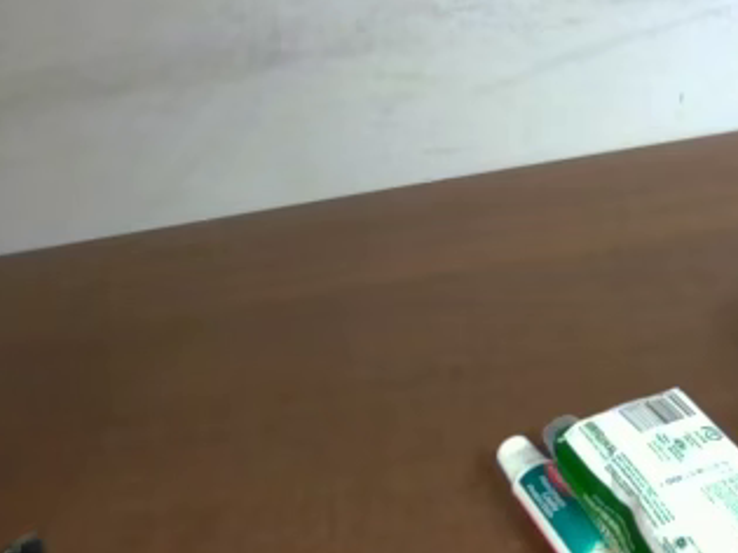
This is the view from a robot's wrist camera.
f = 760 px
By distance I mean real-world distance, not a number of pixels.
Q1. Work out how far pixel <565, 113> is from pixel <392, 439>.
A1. 33.5 centimetres.

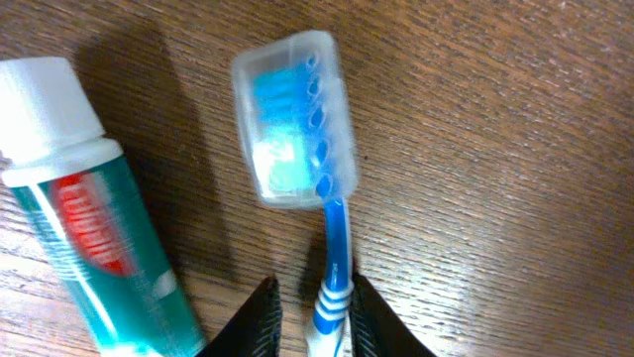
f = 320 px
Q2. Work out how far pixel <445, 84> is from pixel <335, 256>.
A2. 5.5 centimetres.

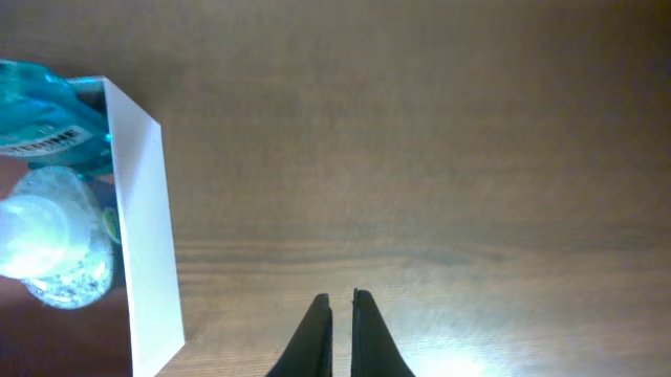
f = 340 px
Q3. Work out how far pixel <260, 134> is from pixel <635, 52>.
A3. 42.9 centimetres.

